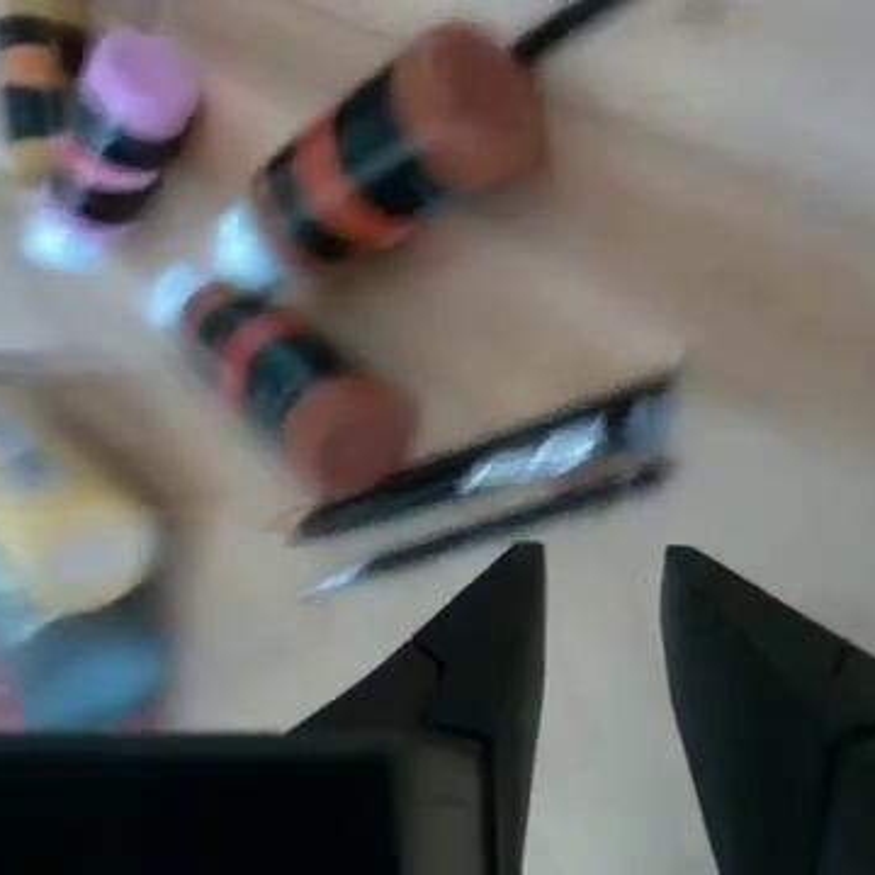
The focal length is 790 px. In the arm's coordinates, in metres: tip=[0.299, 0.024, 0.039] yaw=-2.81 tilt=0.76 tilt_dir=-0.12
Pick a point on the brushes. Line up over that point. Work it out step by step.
Brushes: pixel (543, 455)
Where the gripper would land: (773, 526)
Error right in the picture ≈ -0.053 m
Error up in the picture ≈ 0.011 m
Picture right, in the arm's axes = (cos(yaw), sin(yaw)) = (cos(-2.81), sin(-2.81)) = (-0.946, -0.326)
Picture up, in the arm's axes = (-sin(yaw), cos(yaw)) = (0.326, -0.946)
Move = error right × picture right + error up × picture up = -0.053 × (-0.946, -0.326) + 0.011 × (0.326, -0.946) = (0.054, 0.007) m
Target = tip + move = (0.299, 0.024) + (0.054, 0.007) = (0.353, 0.031) m
Length of the move = √(0.054² + 0.007²) = 0.054 m
Lined up before the move (within 0.02 m)? 0.054 ≥ 0.02, so no
